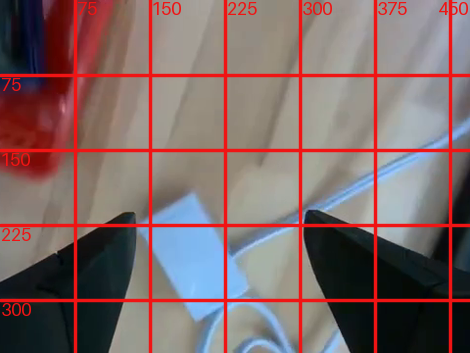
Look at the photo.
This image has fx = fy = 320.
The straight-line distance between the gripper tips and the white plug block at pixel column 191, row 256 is 3 in.
